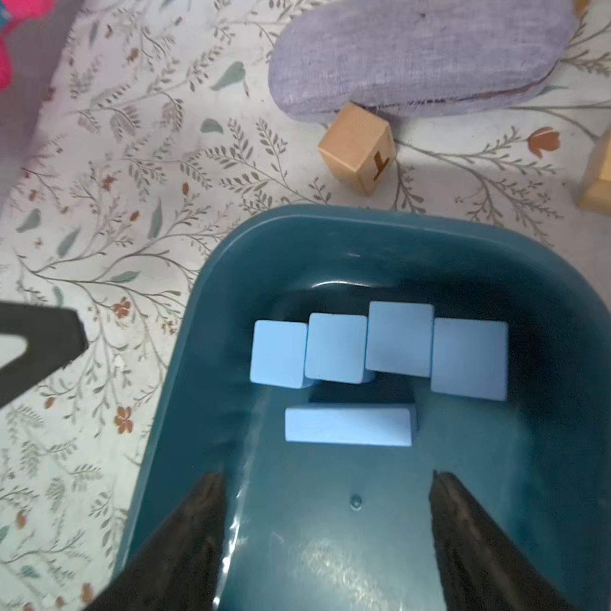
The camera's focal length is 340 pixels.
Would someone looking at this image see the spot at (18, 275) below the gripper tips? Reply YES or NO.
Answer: NO.
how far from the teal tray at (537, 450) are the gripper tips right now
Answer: ~105 mm.
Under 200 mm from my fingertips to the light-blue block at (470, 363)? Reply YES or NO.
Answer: YES.
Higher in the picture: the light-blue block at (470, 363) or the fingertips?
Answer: The light-blue block at (470, 363).
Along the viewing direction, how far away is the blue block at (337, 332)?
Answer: ~165 mm.
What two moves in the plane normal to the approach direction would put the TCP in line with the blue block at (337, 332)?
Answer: Right: 3 mm, up: 1 mm.
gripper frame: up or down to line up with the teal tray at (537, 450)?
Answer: Down.
